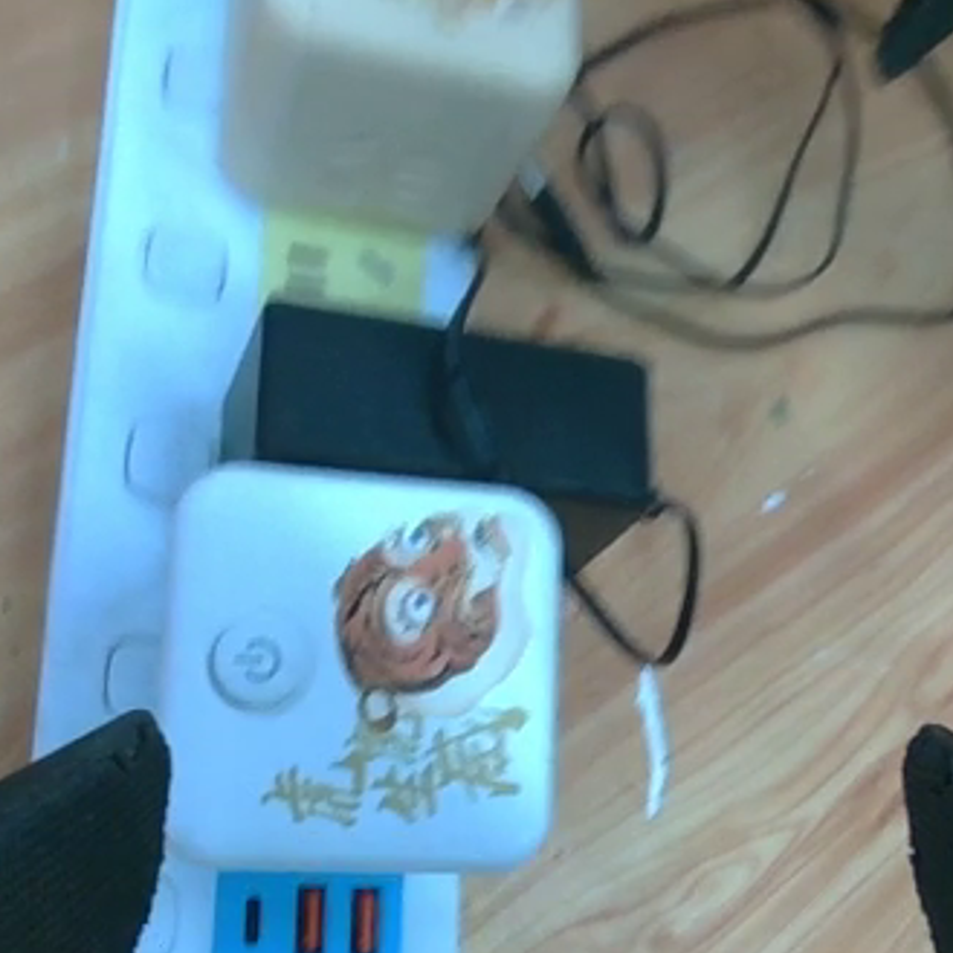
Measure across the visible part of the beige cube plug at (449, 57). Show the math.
Actual size ≈ 6.2 cm
Edges: (227, 57), (580, 57)
Size in pixels = 580 − 227 = 353 px
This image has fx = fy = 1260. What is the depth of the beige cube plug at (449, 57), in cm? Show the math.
Distance from the camera = focal length × actual size ÷ size in pixels = 1260 × 6.2 ÷ 353 = 22.1 cm
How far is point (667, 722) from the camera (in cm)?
29.3
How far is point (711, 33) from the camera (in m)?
0.349
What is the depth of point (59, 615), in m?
0.224
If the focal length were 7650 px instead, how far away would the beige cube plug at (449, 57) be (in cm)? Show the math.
Distance from the camera = focal length × actual size ÷ size in pixels = 7650 × 6.2 ÷ 353 = 134.4 cm
